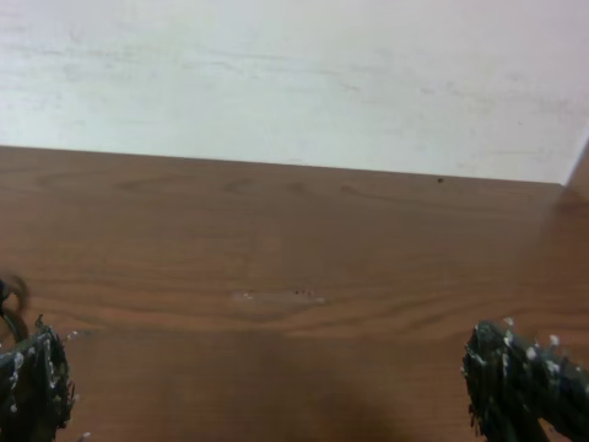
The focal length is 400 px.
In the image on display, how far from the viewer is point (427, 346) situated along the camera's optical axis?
32.6 cm

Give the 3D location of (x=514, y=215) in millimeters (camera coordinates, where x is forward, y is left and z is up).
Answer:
(551, -289, 7)

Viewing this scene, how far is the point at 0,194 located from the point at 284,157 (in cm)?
37.4

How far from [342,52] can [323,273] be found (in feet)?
1.03

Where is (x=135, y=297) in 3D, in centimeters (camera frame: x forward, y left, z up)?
(33.0, 13.6, -6.6)

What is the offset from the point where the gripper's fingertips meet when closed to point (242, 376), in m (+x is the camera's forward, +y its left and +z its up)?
(0.184, 0.028, -0.075)

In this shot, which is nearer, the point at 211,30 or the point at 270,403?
the point at 270,403

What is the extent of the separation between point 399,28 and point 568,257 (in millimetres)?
343

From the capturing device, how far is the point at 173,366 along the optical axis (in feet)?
0.91

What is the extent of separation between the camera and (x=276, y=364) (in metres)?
0.29

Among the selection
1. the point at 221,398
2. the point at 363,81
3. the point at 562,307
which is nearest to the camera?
the point at 221,398

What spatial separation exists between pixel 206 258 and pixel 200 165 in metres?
0.23

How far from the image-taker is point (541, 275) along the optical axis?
17.13 inches

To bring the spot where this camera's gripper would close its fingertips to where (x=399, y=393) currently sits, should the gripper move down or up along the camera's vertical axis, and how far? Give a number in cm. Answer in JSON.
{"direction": "down", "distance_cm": 8.6}

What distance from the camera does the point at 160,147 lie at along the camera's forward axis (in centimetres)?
57.3

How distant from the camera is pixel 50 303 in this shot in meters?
0.31

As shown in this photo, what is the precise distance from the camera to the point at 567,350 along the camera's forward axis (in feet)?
1.12

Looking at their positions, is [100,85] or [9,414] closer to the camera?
[9,414]

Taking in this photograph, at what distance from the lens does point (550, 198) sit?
2.014 feet

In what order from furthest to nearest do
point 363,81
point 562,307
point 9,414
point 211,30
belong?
1. point 363,81
2. point 211,30
3. point 562,307
4. point 9,414

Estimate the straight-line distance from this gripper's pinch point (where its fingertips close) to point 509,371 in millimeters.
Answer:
52

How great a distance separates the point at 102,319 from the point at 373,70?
0.46m

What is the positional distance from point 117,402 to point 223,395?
69mm

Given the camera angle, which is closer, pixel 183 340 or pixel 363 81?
pixel 183 340

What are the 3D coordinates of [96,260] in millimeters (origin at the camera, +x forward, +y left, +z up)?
(364, 189, -38)

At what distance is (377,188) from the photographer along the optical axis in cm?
57.5

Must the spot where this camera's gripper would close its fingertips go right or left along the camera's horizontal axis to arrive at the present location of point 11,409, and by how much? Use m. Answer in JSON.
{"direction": "left", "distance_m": 0.042}
